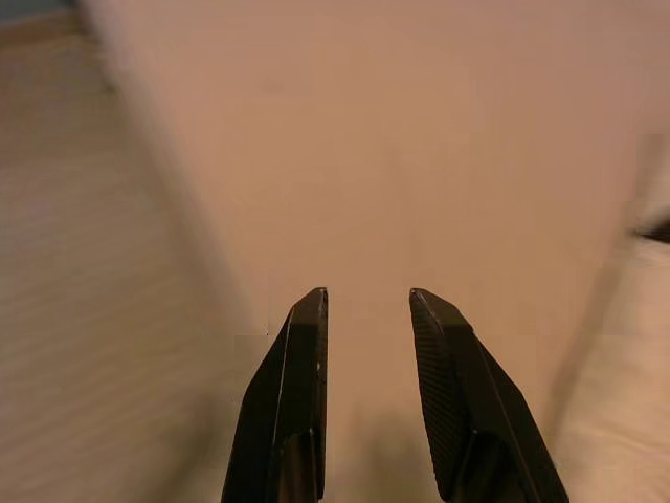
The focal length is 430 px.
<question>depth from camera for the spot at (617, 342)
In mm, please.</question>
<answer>About 347 mm.</answer>
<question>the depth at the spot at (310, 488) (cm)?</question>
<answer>About 7.2 cm.</answer>
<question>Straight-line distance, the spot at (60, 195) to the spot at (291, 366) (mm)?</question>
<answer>About 1016 mm.</answer>
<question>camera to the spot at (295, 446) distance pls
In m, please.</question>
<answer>About 0.068 m.</answer>
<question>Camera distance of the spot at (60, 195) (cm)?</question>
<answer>About 90.4 cm.</answer>
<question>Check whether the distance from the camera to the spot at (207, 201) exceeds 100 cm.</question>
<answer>Nope.</answer>
